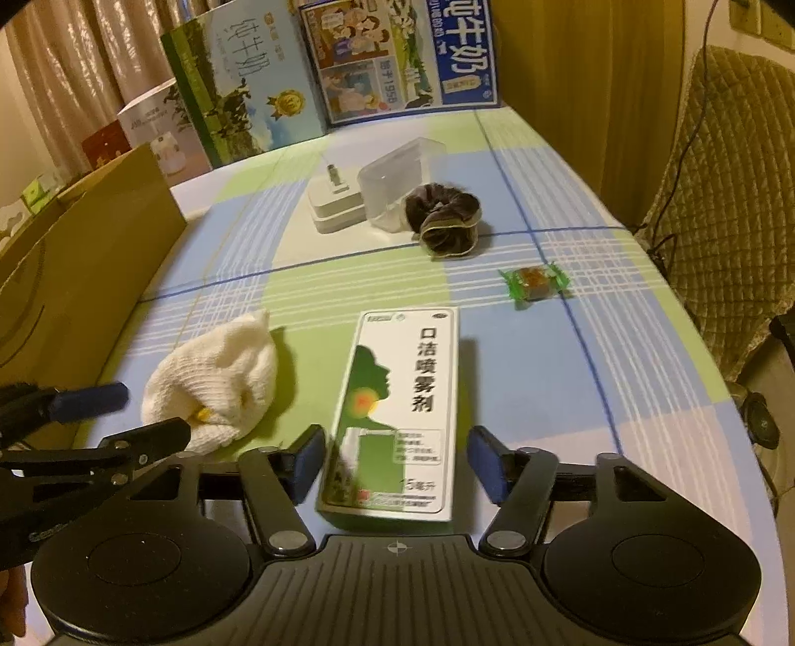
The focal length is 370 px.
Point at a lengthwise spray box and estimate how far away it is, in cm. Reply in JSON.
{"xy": [397, 412], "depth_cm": 14.7}
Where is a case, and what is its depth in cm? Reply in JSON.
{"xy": [397, 174], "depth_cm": 29.2}
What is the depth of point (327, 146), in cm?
48.4
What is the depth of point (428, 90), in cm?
48.5
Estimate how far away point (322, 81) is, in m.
0.477
